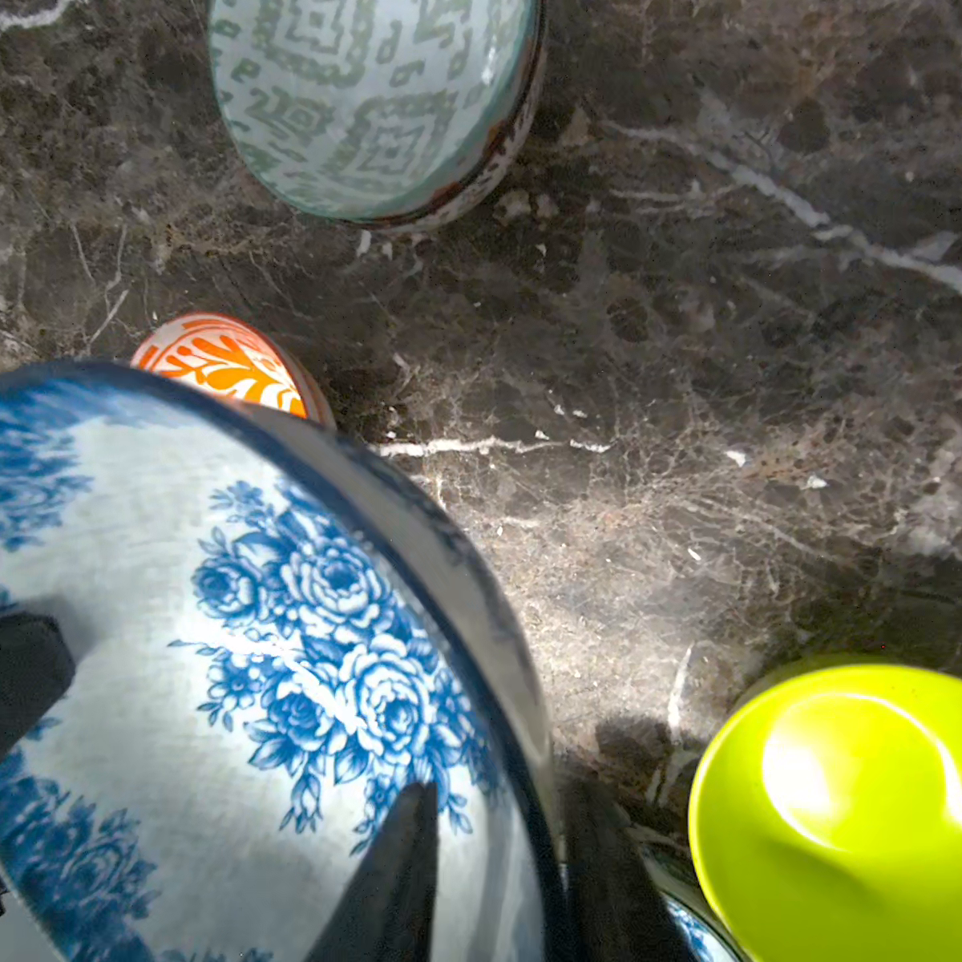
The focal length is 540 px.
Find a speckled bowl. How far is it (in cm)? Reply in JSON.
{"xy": [376, 98], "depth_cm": 21.5}
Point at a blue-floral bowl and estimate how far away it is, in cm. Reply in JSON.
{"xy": [280, 609], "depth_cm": 13.6}
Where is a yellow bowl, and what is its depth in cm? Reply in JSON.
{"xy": [905, 826], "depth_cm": 19.9}
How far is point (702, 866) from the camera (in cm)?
18.2
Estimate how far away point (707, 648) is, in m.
0.225
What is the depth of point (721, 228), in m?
0.208
